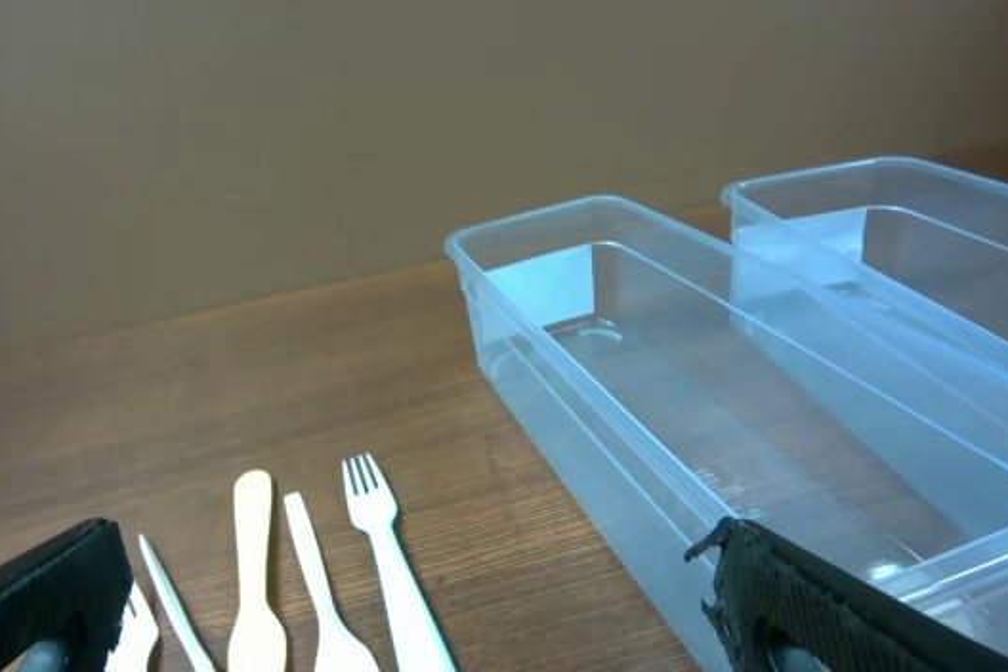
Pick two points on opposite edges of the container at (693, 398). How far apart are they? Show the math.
Physical size ≈ 15.6 cm
Edge pixels: (607, 537), (877, 338)
Size in the image = √((877 − 607)² + (537 − 338)²) = 335 px
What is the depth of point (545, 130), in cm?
58.8
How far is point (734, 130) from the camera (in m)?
0.624
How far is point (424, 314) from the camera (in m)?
0.543
